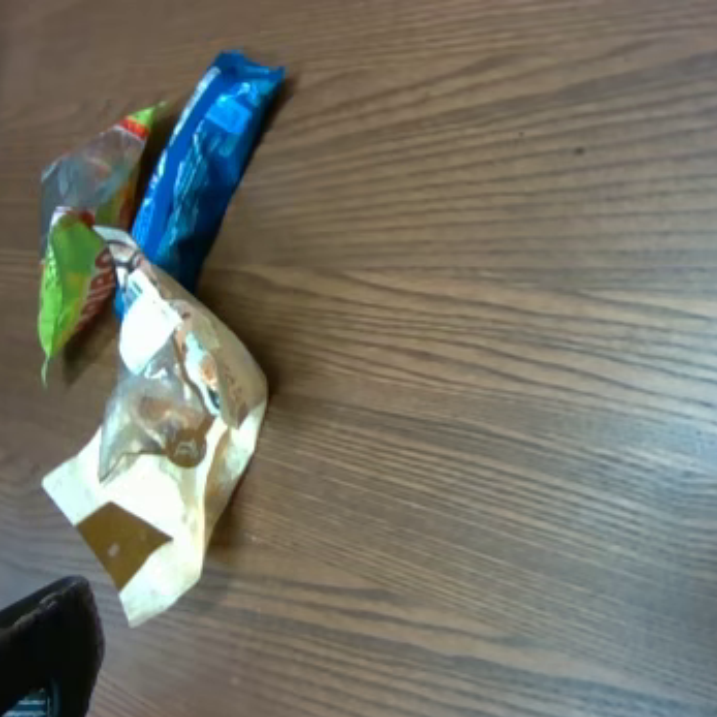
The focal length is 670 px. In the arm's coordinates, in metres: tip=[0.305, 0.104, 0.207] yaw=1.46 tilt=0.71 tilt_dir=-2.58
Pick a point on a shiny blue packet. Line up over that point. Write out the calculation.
Shiny blue packet: pixel (207, 153)
Spot straight below the gripper: (662, 501)
Error right in the picture ≈ -0.258 m
Error up in the picture ≈ 0.200 m
Picture right, in the arm's axes = (cos(yaw), sin(yaw)) = (cos(1.46), sin(1.46)) = (0.111, 0.994)
Picture up, in the arm's axes = (-sin(yaw), cos(yaw)) = (-0.994, 0.111)
Move = error right × picture right + error up × picture up = -0.258 × (0.111, 0.994) + 0.200 × (-0.994, 0.111) = (-0.227, -0.234) m
New position = tip + move = (0.305, 0.104) + (-0.227, -0.234) = (0.078, -0.130) m
Length of the move = √((-0.227)² + (-0.234)²) = 0.326 m
Lined up already (within 0.02 m)? 0.326 ≥ 0.02, so no
